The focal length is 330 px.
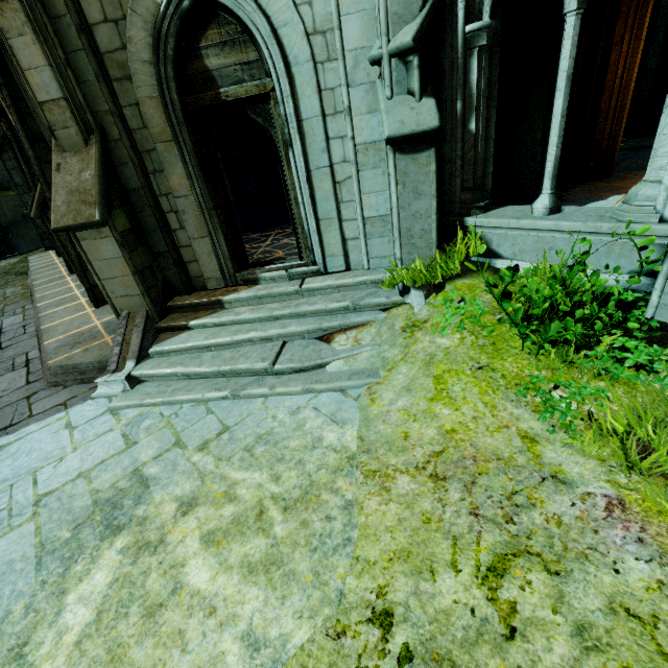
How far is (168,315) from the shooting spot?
5.90 metres

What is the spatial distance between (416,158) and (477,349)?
253cm

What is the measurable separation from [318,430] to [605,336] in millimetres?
3106

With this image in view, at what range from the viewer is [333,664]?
195 cm

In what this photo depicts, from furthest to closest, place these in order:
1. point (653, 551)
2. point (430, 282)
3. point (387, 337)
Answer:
1. point (387, 337)
2. point (430, 282)
3. point (653, 551)

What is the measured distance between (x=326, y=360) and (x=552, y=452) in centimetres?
272

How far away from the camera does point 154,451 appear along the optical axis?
3840 mm

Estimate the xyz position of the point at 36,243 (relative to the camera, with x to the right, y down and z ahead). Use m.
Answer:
(-29.50, -8.94, 33.06)

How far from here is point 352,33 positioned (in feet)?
13.8

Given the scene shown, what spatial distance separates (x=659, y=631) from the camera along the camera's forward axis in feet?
4.87

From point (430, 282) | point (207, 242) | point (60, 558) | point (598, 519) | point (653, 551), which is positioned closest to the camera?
point (653, 551)

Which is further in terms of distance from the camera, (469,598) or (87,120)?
(87,120)

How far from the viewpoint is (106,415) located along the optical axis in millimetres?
4555

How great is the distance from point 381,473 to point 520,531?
1168 mm

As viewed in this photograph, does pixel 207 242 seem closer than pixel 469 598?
No

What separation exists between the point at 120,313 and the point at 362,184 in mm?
4477

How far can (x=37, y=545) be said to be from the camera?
9.95 feet

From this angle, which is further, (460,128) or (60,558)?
(460,128)

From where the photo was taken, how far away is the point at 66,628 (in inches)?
95.3

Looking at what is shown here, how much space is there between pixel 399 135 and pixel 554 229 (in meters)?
2.21

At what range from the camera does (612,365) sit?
9.80ft

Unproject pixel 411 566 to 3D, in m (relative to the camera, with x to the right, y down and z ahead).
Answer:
(0.52, 1.54, 2.22)

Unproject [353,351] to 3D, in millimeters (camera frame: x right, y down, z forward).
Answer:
(265, 237, 4590)
